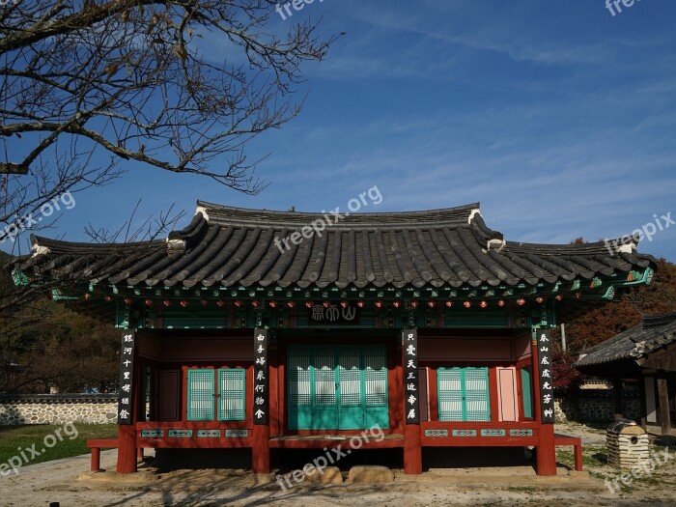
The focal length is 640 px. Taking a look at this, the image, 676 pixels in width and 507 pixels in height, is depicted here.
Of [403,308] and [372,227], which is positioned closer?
[403,308]

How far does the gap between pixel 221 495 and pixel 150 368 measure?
4096 mm

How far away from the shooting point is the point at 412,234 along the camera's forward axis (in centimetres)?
1667

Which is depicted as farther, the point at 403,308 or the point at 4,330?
the point at 403,308

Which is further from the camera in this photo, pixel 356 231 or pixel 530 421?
pixel 356 231

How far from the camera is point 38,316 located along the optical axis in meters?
4.84

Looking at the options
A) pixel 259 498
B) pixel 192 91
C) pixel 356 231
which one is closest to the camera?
pixel 192 91

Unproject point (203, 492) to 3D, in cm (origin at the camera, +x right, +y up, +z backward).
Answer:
(-248, -439, -1186)

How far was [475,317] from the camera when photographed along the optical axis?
13.5 meters

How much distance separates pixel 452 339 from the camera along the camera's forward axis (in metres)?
14.7

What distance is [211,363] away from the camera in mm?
14798

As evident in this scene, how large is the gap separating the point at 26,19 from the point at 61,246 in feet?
27.0

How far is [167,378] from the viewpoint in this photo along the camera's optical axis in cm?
1481

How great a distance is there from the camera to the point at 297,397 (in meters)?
14.3

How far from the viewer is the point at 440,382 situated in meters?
14.5

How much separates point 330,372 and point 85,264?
9320 mm

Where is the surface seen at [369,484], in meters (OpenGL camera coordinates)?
(0.59, -4.36, -12.10)

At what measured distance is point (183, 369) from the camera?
14.8m

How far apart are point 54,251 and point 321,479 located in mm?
6725

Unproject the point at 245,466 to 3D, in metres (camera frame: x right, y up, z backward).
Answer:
(-2.03, -4.70, -14.17)

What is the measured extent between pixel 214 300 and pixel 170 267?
1128 millimetres

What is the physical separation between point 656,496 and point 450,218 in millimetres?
8333

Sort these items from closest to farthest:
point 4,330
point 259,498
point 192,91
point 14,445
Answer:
point 4,330
point 192,91
point 259,498
point 14,445
